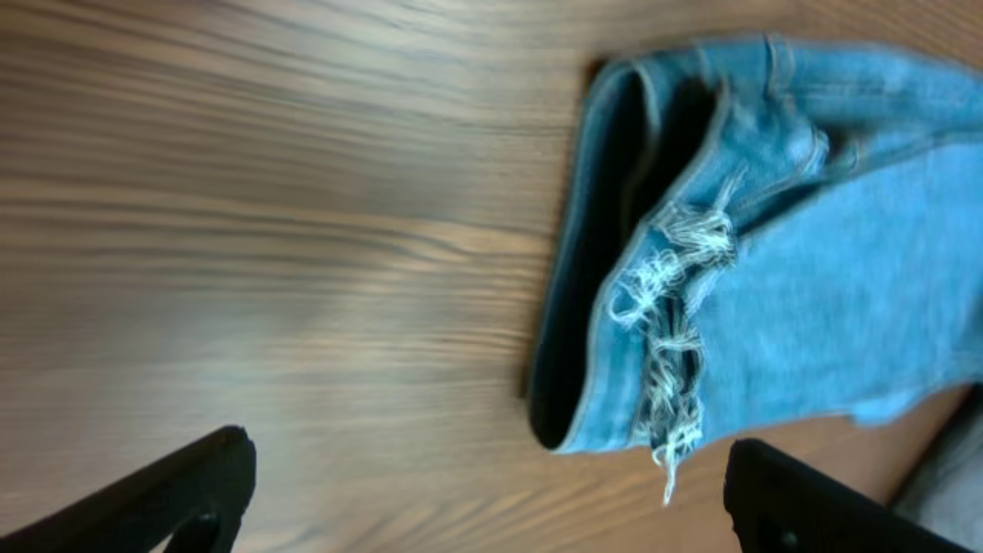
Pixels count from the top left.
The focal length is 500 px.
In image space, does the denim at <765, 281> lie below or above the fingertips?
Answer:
above
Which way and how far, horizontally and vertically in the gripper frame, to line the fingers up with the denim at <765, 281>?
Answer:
right by 15 cm, then down by 5 cm
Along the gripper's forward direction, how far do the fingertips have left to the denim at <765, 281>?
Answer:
17 cm
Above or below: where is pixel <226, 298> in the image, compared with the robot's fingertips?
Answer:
above
